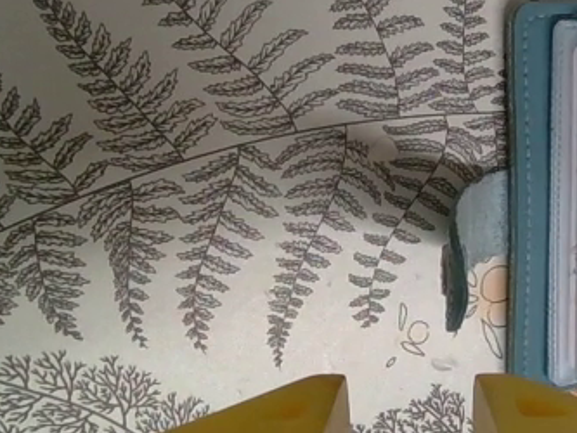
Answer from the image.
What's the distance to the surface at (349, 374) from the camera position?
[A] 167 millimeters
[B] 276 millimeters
[A] 167 millimeters
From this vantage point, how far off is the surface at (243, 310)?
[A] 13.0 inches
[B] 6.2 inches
[B] 6.2 inches
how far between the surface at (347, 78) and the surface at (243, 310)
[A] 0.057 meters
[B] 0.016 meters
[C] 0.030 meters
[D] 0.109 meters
[A] 0.057 meters
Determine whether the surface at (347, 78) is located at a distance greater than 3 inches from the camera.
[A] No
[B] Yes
[B] Yes
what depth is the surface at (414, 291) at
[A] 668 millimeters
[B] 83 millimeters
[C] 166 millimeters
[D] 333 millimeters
[C] 166 millimeters
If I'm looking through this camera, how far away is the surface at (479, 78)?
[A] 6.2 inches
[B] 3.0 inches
[A] 6.2 inches
